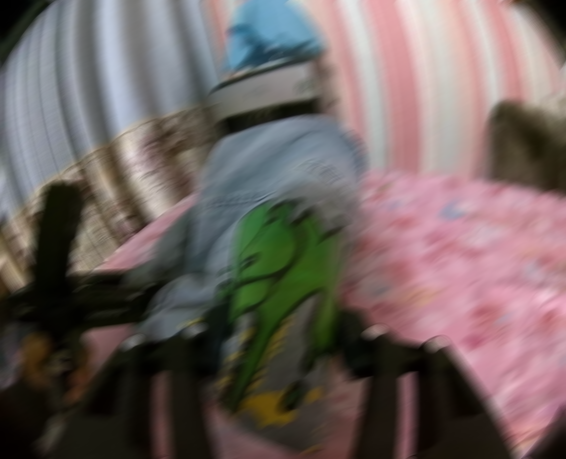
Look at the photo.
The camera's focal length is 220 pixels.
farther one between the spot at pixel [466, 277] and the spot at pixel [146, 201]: the spot at pixel [146, 201]
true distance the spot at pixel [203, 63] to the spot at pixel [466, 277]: 1151 millimetres
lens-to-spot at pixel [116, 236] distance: 503 millimetres
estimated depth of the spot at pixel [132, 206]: 562 millimetres
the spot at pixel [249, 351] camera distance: 71 millimetres
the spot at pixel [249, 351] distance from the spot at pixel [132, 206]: 684 millimetres
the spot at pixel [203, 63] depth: 731 millimetres
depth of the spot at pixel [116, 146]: 499 millimetres
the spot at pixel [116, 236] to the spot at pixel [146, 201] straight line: 155 millimetres
